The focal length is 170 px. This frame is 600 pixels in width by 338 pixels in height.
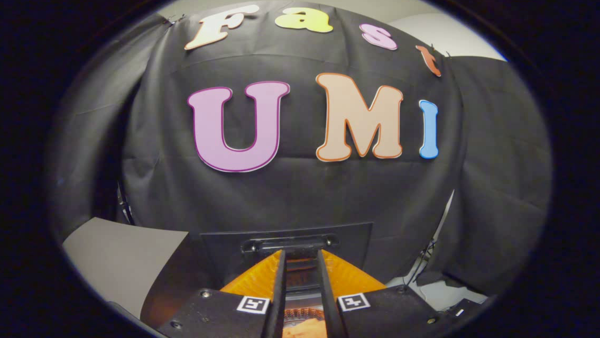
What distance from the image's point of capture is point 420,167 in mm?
584

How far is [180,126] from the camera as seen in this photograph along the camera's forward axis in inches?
17.65

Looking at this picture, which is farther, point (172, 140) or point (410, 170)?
point (410, 170)

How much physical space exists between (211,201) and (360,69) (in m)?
0.69

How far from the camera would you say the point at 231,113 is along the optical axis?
1.469 ft

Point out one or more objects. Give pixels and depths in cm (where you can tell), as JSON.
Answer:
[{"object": "washing machine", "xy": [173, 287]}, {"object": "lid", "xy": [287, 244], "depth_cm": 28.2}, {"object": "orange clothes", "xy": [304, 334]}]

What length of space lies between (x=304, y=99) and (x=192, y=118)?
349 mm

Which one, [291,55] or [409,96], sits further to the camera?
[409,96]

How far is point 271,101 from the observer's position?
43.5 centimetres

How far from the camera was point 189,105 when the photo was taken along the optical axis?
42.9 cm

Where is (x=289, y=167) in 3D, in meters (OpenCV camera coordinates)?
(-0.029, -0.006, 0.492)

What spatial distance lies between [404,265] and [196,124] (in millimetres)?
1237

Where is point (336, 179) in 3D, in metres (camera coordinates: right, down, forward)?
(0.111, 0.036, 0.519)

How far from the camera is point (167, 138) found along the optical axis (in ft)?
1.48

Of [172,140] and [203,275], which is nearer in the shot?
[203,275]

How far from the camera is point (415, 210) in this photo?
0.62 metres

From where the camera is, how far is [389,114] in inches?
19.46

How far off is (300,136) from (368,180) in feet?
0.91
